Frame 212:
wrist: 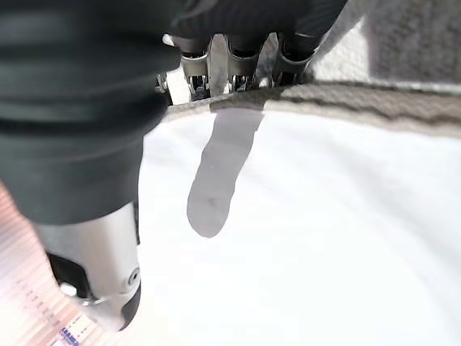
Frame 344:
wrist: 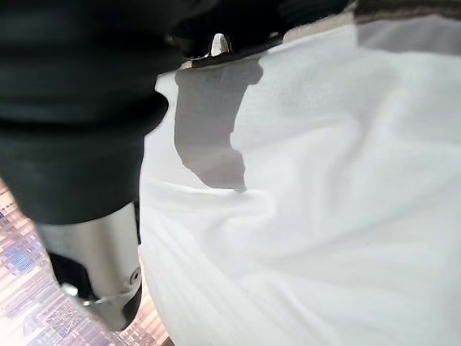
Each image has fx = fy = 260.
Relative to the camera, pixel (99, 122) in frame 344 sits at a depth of 6.4 cm.
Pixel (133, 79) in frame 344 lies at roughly 6.2 cm from the camera.
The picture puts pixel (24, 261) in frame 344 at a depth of 69.6 cm.
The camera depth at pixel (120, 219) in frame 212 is 6.9 cm.
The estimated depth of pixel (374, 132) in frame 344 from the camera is 11.7 cm.
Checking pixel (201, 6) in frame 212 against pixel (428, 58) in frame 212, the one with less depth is pixel (201, 6) in frame 212.
